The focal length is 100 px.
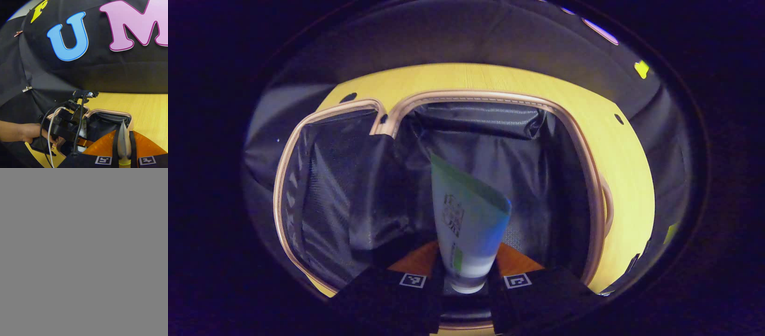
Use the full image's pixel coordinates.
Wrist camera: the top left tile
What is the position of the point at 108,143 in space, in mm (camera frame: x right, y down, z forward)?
(22, 79, 92)

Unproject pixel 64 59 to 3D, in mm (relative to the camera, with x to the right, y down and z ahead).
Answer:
(-143, -182, 621)

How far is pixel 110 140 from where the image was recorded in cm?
10.0

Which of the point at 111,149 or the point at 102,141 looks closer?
the point at 111,149

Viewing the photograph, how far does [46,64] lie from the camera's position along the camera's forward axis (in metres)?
0.758

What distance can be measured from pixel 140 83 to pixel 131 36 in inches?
11.26

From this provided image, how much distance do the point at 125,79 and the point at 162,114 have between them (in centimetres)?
29.3

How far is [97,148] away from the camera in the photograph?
0.084 meters

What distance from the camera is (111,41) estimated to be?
396mm

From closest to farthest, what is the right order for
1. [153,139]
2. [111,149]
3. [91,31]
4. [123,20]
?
[111,149] < [153,139] < [123,20] < [91,31]

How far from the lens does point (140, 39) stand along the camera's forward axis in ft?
1.017

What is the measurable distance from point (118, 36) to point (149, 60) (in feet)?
0.630

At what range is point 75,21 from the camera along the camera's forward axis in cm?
43.3

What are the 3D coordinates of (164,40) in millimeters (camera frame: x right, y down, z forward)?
(292, -213, 247)

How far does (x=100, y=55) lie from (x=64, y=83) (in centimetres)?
42.7

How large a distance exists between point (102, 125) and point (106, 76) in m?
0.314

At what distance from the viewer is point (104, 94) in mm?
704

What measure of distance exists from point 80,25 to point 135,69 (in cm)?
39.6

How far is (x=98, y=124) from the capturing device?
428 millimetres

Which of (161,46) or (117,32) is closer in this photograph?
(161,46)

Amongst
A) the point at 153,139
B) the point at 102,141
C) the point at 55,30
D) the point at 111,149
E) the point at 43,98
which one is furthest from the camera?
the point at 43,98

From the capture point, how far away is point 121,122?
35.0 centimetres
